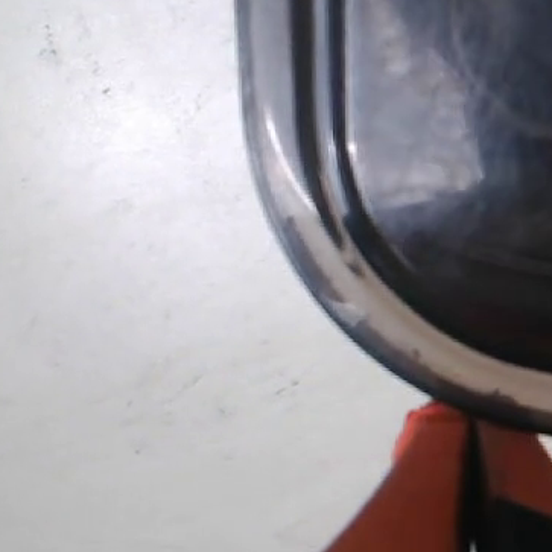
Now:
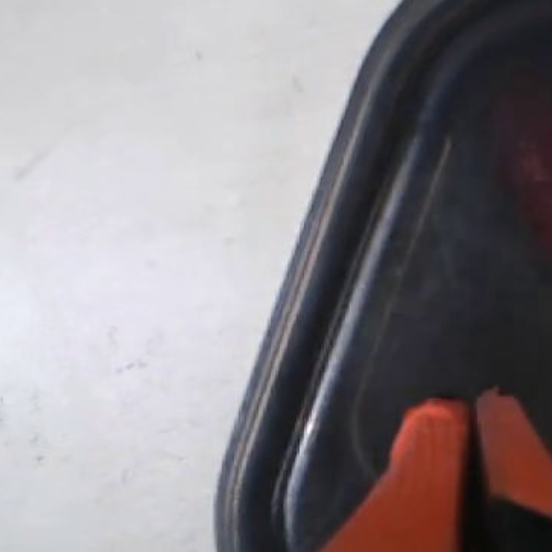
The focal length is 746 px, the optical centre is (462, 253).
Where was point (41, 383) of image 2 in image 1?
[88, 3]
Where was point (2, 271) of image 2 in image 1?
out of view
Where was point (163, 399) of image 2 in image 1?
[217, 3]
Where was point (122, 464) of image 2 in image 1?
[196, 90]
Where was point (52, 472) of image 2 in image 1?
[129, 107]
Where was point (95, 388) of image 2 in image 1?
[142, 0]
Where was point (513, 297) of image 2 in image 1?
out of view
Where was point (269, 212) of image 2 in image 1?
out of view
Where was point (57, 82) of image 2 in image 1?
out of view
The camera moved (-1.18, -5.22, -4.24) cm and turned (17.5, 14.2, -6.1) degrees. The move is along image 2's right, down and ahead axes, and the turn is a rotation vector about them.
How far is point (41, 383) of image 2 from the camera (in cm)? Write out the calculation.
Same point in image 1: (88, 3)
Lens distortion: too large to triangulate
Depth: about 20.2 cm
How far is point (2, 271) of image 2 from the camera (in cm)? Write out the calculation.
Same point in image 1: out of view, so can't triangulate
Depth: about 19.8 cm
